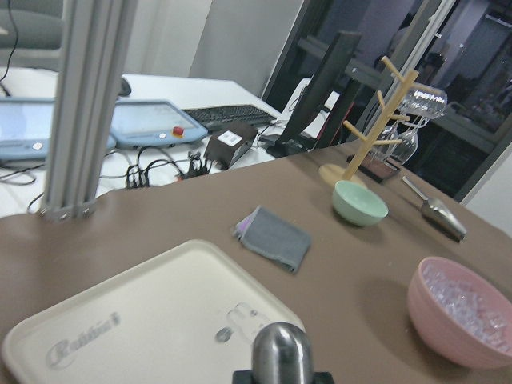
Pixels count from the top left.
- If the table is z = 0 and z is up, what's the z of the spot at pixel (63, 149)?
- About 91 millimetres.
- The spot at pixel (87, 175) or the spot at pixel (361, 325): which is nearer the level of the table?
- The spot at pixel (361, 325).
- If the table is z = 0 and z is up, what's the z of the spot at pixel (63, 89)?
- About 150 millimetres.
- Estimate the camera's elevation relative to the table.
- About 362 millimetres.
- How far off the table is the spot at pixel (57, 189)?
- About 41 millimetres.
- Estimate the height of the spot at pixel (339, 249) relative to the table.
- About 0 millimetres.
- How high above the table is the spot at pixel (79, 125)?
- About 117 millimetres.
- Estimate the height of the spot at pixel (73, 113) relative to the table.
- About 130 millimetres.
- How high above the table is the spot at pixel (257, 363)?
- About 227 millimetres.
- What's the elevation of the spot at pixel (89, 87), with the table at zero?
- About 157 millimetres.
